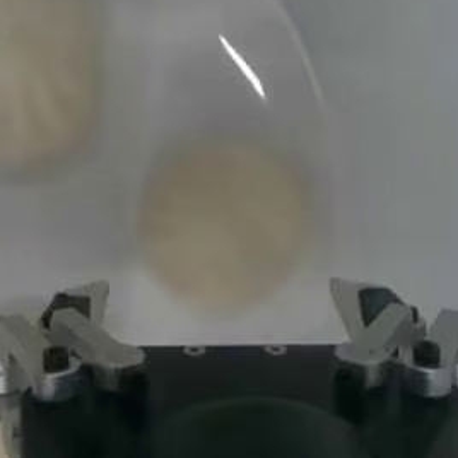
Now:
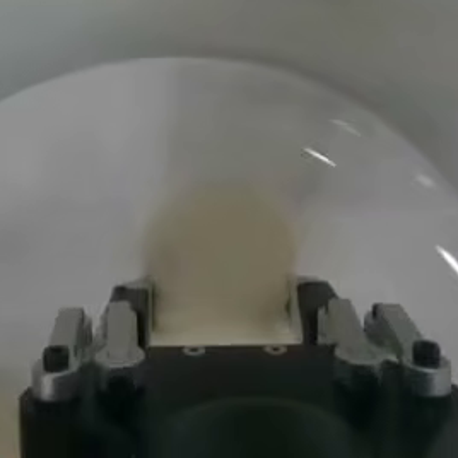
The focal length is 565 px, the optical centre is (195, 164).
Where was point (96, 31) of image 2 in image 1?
out of view
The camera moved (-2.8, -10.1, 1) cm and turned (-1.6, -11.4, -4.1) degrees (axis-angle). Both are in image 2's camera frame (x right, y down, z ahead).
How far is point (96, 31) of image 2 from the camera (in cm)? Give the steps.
Match in image 1: out of view, so can't triangulate
Depth ≈ 23.9 cm
